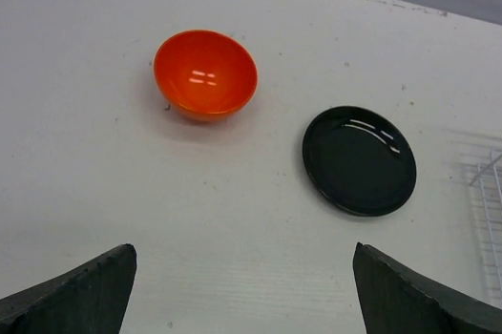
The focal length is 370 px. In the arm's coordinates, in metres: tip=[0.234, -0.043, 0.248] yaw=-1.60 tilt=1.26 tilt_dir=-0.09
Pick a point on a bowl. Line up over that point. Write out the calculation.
Bowl: pixel (205, 73)
Spot straight below the gripper: (199, 329)
Error right in the image ≈ -0.014 m
Error up in the image ≈ 0.283 m
Image right, in the arm's axes = (cos(yaw), sin(yaw)) = (cos(-1.60), sin(-1.60)) = (-0.029, -1.000)
Image up, in the arm's axes = (-sin(yaw), cos(yaw)) = (1.000, -0.029)
Move = error right * image right + error up * image up = -0.014 * (-0.029, -1.000) + 0.283 * (1.000, -0.029) = (0.283, 0.006) m
New position = tip + move = (0.234, -0.043) + (0.283, 0.006) = (0.517, -0.037) m
Distance to move = sqrt(0.283^2 + 0.006^2) = 0.283 m
Already lined up (within 0.02 m)? 0.283 >= 0.02, so no
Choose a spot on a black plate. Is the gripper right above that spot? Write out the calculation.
Black plate: pixel (358, 157)
Spot straight below the gripper: (199, 329)
Error right in the image ≈ 0.181 m
Error up in the image ≈ 0.205 m
Image right, in the arm's axes = (cos(yaw), sin(yaw)) = (cos(-1.60), sin(-1.60)) = (-0.029, -1.000)
Image up, in the arm's axes = (-sin(yaw), cos(yaw)) = (1.000, -0.029)
Move = error right * image right + error up * image up = 0.181 * (-0.029, -1.000) + 0.205 * (1.000, -0.029) = (0.200, -0.187) m
New position = tip + move = (0.234, -0.043) + (0.200, -0.187) = (0.434, -0.230) m
Distance to move = sqrt(0.200^2 + (-0.187)^2) = 0.274 m
Lined up (within 0.02 m)? 0.274 >= 0.02, so no
